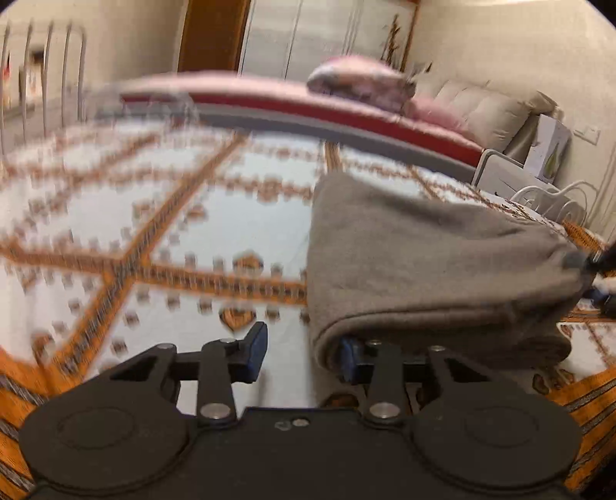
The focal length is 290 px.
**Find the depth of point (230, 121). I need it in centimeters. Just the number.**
107.6

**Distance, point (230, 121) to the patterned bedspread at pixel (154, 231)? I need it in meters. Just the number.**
1.000

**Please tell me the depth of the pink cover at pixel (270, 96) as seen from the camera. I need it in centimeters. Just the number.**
107.6

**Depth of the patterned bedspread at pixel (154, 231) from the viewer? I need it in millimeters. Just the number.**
260

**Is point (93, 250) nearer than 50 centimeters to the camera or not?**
Yes

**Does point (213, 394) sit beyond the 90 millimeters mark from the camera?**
No

